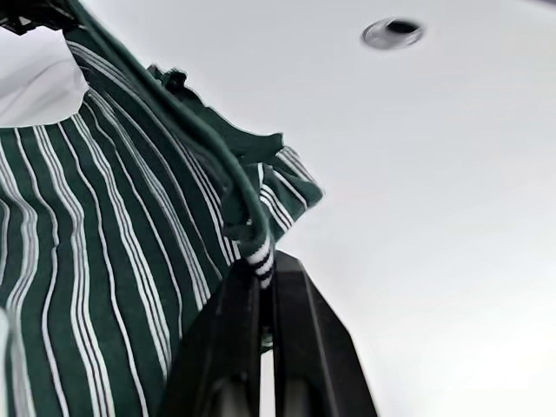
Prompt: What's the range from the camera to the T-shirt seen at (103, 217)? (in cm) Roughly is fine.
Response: 19

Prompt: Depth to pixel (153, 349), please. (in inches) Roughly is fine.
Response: 5

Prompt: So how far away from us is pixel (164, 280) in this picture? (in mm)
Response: 160

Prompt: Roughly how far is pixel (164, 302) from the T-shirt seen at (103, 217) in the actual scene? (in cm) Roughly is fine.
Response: 9

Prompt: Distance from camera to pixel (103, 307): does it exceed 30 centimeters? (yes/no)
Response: No

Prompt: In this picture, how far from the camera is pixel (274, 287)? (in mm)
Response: 71

